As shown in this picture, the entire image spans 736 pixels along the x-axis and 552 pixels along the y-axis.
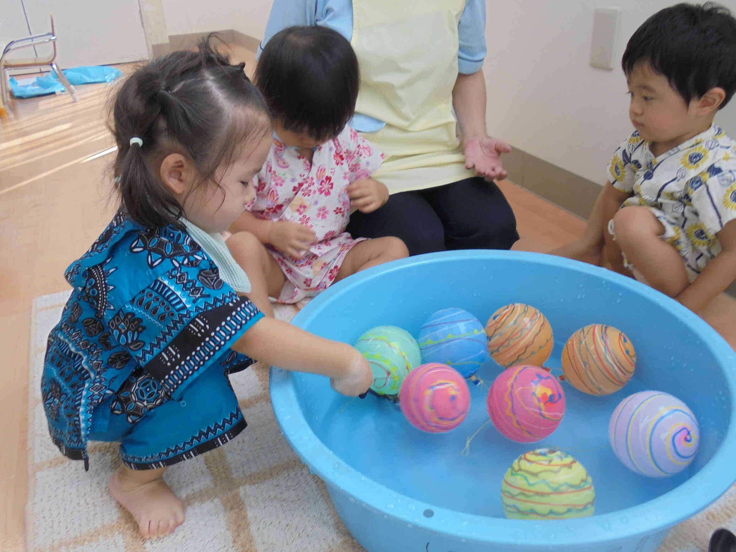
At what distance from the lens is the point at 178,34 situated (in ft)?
13.6

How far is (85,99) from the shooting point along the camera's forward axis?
324 cm

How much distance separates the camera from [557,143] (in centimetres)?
159

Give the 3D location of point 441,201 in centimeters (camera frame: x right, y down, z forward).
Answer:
(15, -16, 127)

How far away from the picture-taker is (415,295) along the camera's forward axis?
1051 mm

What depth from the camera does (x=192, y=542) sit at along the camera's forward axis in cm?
79

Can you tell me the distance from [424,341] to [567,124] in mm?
852

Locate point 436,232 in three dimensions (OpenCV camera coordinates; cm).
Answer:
(14, -9, 120)

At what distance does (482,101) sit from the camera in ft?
4.36

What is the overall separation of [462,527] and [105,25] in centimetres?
434

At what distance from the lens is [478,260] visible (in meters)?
1.03

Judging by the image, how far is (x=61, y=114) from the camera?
297 cm

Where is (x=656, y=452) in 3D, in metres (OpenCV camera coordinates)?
(0.35, 0.21, 0.73)

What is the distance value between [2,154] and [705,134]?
245 cm

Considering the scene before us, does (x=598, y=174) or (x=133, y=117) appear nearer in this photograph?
(x=133, y=117)

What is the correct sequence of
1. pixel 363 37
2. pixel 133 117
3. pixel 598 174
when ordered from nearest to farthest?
pixel 133 117 → pixel 363 37 → pixel 598 174

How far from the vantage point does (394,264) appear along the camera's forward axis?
101 cm

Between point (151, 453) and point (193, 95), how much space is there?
46cm

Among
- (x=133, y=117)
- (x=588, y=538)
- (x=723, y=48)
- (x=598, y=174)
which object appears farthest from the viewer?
(x=598, y=174)

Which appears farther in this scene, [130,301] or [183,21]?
[183,21]

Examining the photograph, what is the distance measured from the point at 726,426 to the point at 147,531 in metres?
0.72

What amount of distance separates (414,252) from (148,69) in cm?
63

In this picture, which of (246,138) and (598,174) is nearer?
(246,138)
